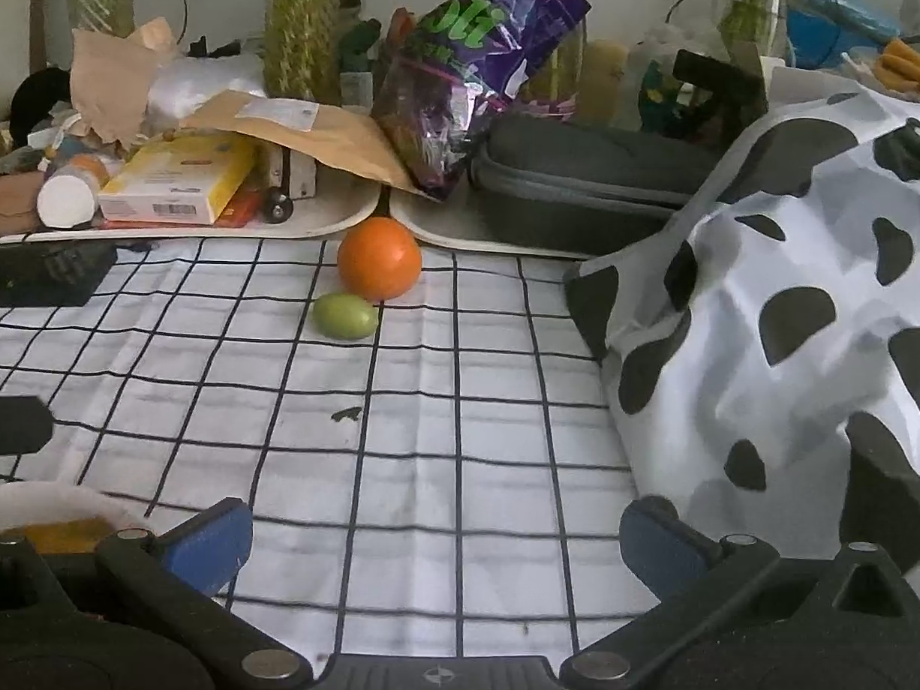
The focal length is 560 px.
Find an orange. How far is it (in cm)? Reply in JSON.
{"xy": [380, 253], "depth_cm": 32.3}
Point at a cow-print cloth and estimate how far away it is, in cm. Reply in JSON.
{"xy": [822, 352], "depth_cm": 23.9}
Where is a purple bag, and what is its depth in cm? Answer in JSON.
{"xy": [467, 58], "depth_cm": 37.4}
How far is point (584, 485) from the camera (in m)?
0.259
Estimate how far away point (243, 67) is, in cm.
47.5
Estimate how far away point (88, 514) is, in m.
0.188
